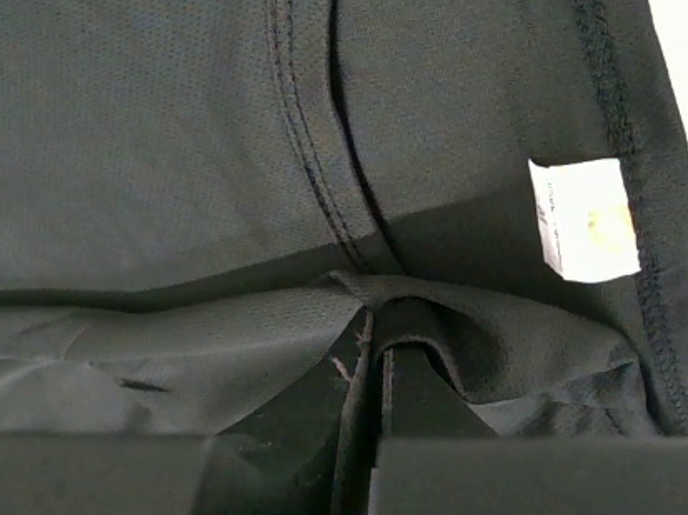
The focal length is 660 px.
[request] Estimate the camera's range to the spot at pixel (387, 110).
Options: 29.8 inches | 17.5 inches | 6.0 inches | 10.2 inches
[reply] 6.0 inches
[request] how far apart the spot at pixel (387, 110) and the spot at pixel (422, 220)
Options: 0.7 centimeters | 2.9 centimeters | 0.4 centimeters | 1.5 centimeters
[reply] 2.9 centimeters
